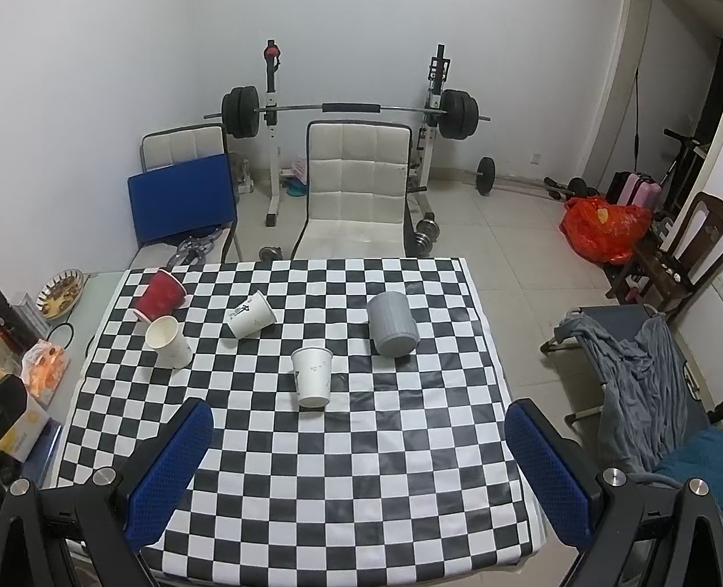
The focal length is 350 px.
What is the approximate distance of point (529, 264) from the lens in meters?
1.98

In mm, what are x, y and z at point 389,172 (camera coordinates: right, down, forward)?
(110, -466, 1296)

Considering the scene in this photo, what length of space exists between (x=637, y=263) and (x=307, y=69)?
242.5 cm

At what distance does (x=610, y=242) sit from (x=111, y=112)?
271.7 cm

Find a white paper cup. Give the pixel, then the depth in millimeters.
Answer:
(313,383), 555 millimeters

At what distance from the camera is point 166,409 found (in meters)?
0.55

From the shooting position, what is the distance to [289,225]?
6.876ft

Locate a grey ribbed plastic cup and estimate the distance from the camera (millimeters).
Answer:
(392, 324), 627 millimeters

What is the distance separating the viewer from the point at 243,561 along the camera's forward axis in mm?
390

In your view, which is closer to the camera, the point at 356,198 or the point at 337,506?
the point at 337,506

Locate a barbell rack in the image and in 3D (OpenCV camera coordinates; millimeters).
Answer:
(350,109), at (-63, -1065, 1834)

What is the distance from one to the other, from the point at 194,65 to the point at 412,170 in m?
1.61

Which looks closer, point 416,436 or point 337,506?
point 337,506

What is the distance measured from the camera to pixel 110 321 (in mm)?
666

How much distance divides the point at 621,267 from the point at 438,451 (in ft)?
7.34

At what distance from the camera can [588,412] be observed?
1236mm

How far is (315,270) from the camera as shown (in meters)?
0.81

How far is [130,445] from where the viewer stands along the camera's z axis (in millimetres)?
489

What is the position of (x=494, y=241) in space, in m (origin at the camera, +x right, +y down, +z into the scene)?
(0.844, -0.330, 2.105)

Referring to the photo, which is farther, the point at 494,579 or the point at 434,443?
the point at 494,579
